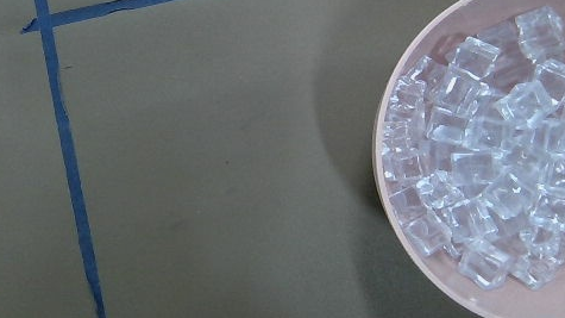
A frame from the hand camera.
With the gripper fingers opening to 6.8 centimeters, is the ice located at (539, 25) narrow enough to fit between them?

yes

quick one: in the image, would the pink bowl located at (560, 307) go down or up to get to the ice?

up

